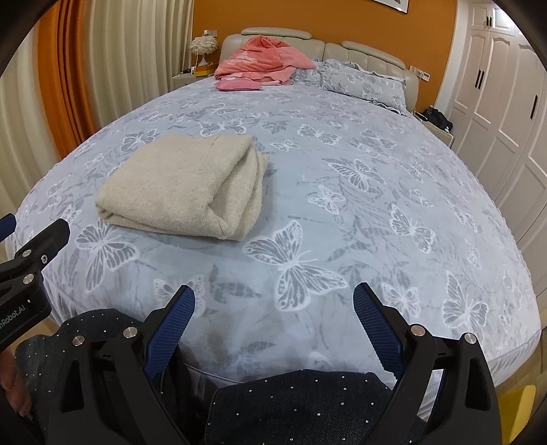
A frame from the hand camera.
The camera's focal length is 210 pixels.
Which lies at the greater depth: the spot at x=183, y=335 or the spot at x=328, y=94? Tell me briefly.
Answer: That would be the spot at x=328, y=94.
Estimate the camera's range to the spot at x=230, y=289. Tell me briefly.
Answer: I'd estimate 0.246 meters.
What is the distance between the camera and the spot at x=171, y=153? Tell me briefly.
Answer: About 0.313 meters.
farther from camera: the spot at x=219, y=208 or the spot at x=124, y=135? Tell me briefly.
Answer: The spot at x=124, y=135 is further away.
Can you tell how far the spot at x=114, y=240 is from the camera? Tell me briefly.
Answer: The depth is 0.267 meters.
